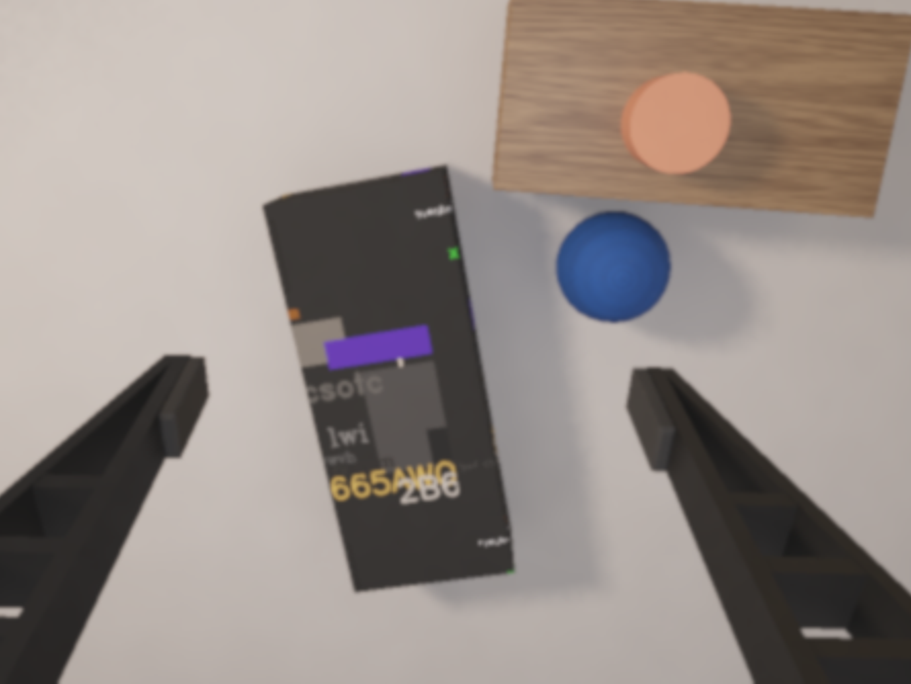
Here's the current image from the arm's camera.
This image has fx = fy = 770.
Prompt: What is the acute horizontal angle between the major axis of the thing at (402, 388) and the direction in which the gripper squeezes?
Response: about 78 degrees

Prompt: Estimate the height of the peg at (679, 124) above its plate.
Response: about 2.1 centimetres

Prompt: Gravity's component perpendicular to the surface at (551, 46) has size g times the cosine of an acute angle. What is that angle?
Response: about 0 degrees

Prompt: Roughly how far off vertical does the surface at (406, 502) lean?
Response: about 90 degrees

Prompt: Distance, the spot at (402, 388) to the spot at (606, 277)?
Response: about 11.6 centimetres

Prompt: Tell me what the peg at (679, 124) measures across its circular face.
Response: about 4.1 centimetres

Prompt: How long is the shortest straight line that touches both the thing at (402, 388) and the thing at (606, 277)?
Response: about 4.6 centimetres

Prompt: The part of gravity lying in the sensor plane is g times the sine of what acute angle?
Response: about 17 degrees

